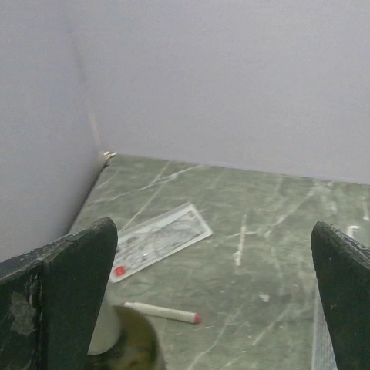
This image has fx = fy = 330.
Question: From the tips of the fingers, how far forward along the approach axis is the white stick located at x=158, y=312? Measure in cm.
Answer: Looks like 7.2 centimetres.

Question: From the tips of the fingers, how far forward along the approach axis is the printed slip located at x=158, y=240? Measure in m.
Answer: I'd say 0.194 metres.

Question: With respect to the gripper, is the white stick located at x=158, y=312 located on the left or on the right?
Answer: Left, as far as I can tell.

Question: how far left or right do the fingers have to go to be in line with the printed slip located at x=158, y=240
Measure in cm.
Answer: About 10.7 centimetres to the left.

